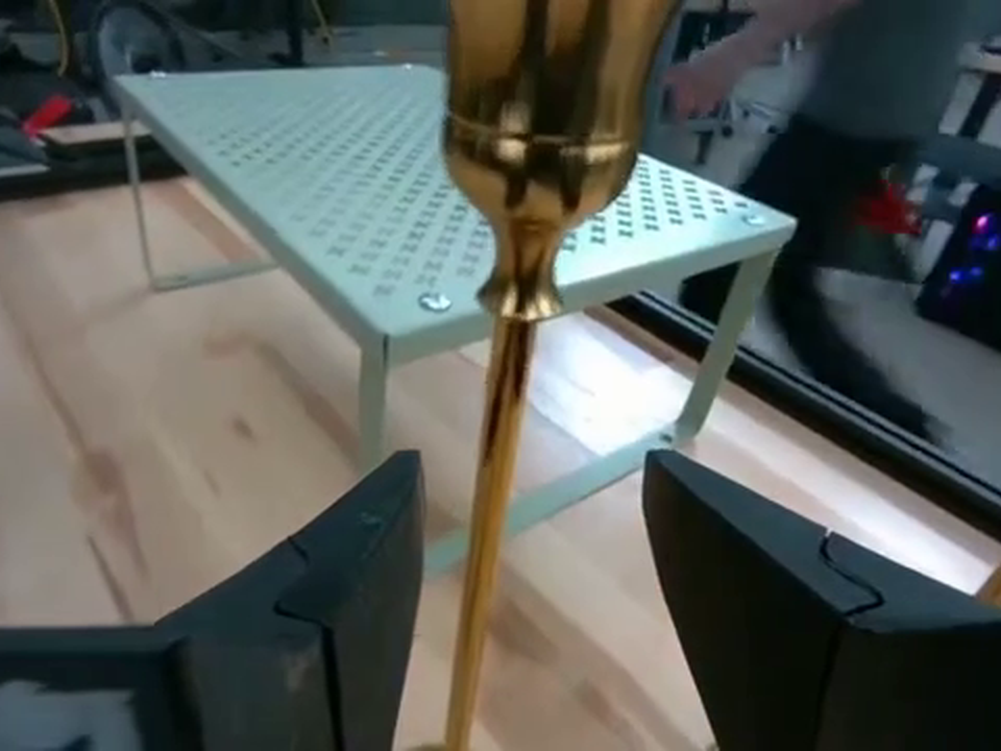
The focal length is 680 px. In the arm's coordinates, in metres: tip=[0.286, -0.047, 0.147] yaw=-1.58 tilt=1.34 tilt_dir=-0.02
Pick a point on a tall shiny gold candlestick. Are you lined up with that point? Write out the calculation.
Tall shiny gold candlestick: pixel (499, 397)
Where the gripper would land if lowered vertically: (551, 488)
Error right in the image ≈ -0.010 m
Error up in the image ≈ 0.005 m
Image right, in the arm's axes = (cos(yaw), sin(yaw)) = (cos(-1.58), sin(-1.58)) = (-0.009, -1.000)
Image up, in the arm's axes = (-sin(yaw), cos(yaw)) = (1.000, -0.009)
Move = error right · image right + error up · image up = -0.010 · (-0.009, -1.000) + 0.005 · (1.000, -0.009) = (0.005, 0.010) m
Goal = tip + move = (0.286, -0.047) + (0.005, 0.010) = (0.291, -0.037) m
Length of the move = √(0.005² + 0.010²) = 0.011 m
Lined up (within 0.02 m)? 0.011 < 0.02, so yes
